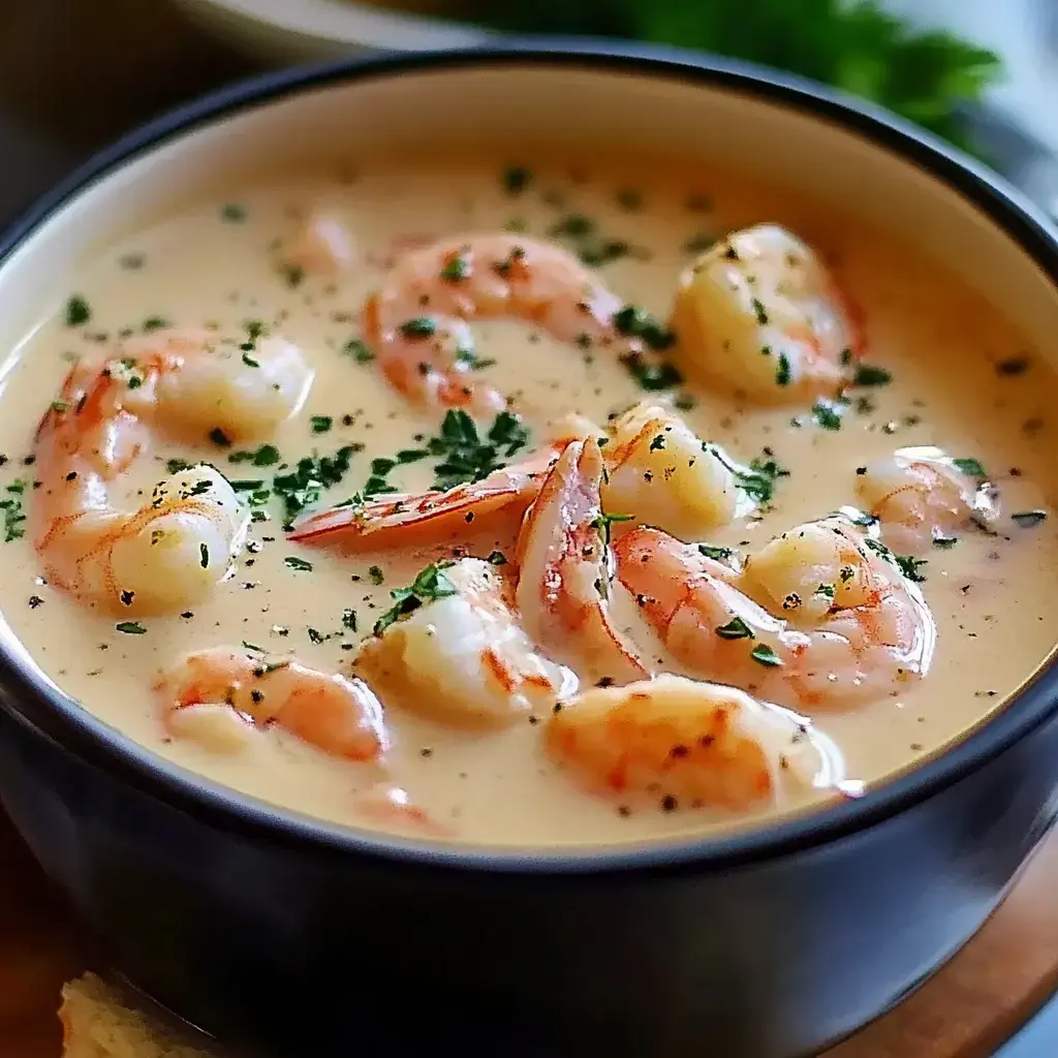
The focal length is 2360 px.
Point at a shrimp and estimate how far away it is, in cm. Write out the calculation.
Pixel: (811, 598)
Edge pixels: (618, 576), (932, 643)
Span in pixels = √((932 − 618)² + (643 − 576)²) = 321 px
True span ≈ 4.5 cm
Distance = focal length × true span ÷ span in pixels = 2360 × 4.5 ÷ 321 = 33.1 cm
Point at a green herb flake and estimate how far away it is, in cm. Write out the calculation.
Pixel: (415, 595)
Edge pixels: (375, 623), (449, 564)
Span in pixels = √((449 − 375)² + (623 − 564)²) = 95 px
True span ≈ 1.3 cm
Distance = focal length × true span ÷ span in pixels = 2360 × 1.3 ÷ 95 = 32.3 cm
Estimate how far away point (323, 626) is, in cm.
33.5
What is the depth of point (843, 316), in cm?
39.2
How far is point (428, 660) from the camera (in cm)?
31.6
